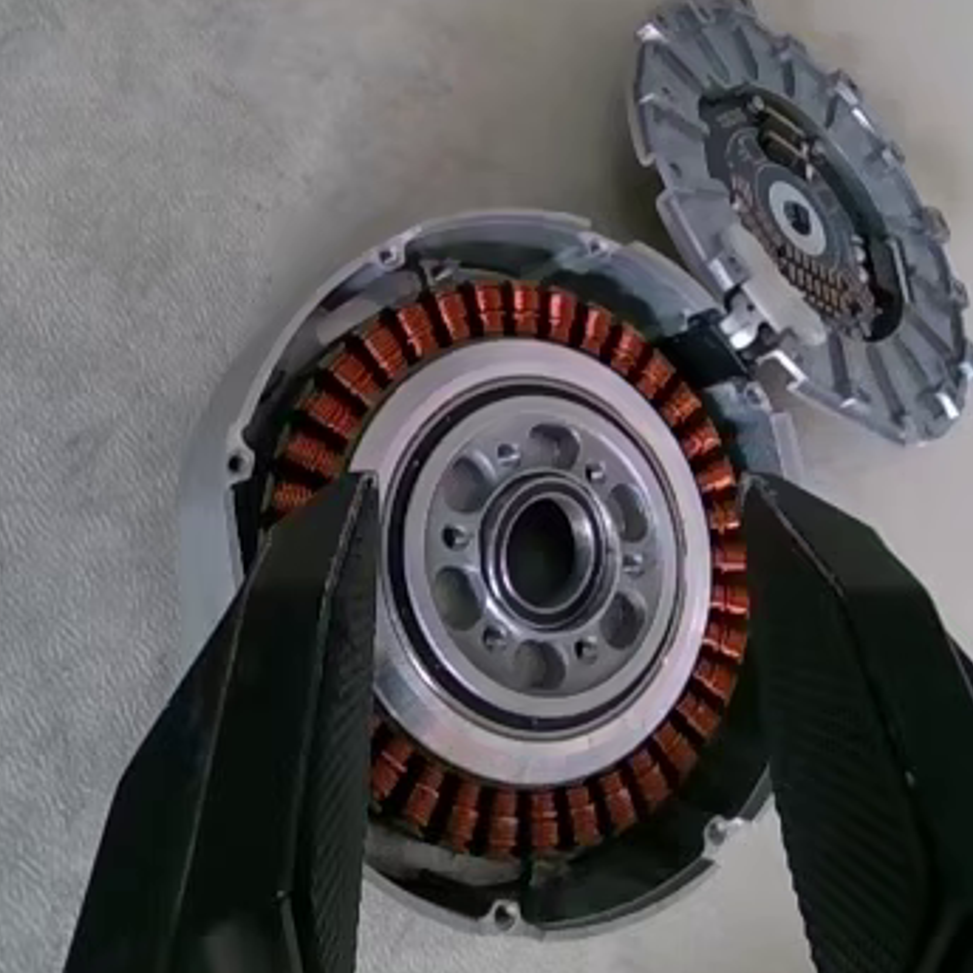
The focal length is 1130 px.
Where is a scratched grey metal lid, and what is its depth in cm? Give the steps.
Position in the image: (796, 207)
Opposite edges: (660, 6), (939, 435)
Size in pixels = sqrt((939 - 660)**2 + (435 - 6)**2) = 512 px
Actual size ~ 8.6 cm
Depth = focal length * actual size / size in pixels = 1130 * 8.6 / 512 = 19.0 cm
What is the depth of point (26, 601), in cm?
13.5
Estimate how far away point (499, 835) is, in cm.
13.5
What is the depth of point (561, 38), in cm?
20.1
